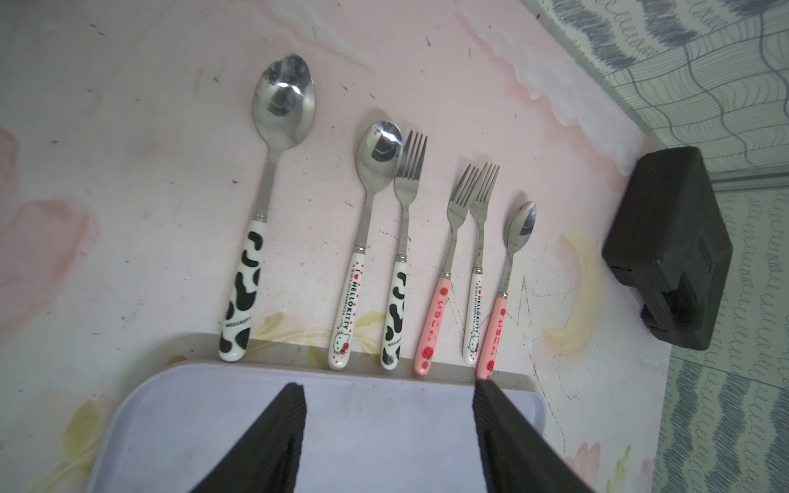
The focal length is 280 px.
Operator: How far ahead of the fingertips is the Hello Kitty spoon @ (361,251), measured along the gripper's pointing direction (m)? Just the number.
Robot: 0.125
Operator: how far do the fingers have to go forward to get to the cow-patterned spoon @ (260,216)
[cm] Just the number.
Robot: 10.9
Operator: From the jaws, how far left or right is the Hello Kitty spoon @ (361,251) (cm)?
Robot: left by 2.2
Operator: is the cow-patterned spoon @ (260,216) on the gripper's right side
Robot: Nope
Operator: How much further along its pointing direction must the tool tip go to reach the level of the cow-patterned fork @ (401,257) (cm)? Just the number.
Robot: 13.9
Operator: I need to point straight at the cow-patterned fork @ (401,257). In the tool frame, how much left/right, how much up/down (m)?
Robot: right by 0.010, down by 0.029
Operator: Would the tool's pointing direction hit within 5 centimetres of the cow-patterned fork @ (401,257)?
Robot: Yep
